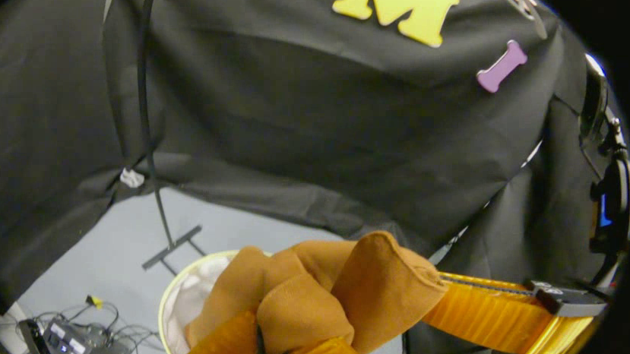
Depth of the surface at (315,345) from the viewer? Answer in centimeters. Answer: 8.6 cm or so.
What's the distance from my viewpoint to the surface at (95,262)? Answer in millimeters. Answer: It's about 518 mm away.
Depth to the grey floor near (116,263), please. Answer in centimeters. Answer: I'd say 55.4 cm.
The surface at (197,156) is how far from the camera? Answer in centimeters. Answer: It's about 84.6 cm away.
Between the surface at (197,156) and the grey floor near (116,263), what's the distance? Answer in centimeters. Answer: It's about 54.7 cm.
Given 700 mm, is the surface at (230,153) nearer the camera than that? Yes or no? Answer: no
